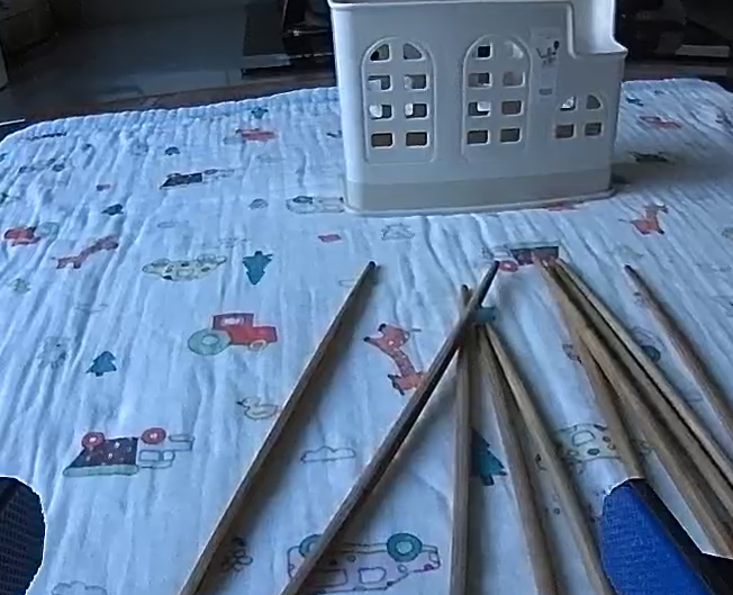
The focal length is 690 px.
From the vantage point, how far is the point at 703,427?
0.28 metres

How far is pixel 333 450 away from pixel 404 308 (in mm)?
106

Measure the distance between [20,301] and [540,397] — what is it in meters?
0.30

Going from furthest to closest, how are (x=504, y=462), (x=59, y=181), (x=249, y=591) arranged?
(x=59, y=181)
(x=504, y=462)
(x=249, y=591)

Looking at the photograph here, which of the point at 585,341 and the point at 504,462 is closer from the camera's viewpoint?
the point at 504,462

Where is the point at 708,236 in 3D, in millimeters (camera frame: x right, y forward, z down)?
(228, 421, -40)

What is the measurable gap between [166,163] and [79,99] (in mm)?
302

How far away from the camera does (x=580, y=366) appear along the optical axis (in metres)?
0.33

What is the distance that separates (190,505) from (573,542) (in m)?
0.15

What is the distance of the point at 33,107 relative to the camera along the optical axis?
2.471 feet

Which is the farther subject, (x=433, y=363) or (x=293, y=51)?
(x=293, y=51)

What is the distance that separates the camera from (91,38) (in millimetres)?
1031

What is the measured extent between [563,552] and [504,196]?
0.897 ft

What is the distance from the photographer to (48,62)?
93.3 cm

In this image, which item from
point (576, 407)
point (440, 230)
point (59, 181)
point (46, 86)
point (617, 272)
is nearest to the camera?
point (576, 407)

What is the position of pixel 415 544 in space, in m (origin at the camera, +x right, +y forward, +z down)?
(0.019, 0.250, 0.093)

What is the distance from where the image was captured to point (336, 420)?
30.5cm

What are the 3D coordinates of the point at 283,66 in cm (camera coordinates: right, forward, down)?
(-9.8, 80.8, -28.0)

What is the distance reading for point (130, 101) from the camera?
27.99 inches

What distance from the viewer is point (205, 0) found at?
3.752 feet

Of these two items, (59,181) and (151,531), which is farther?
(59,181)

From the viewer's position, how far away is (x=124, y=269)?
414 millimetres

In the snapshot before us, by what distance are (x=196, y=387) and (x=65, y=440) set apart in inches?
2.68
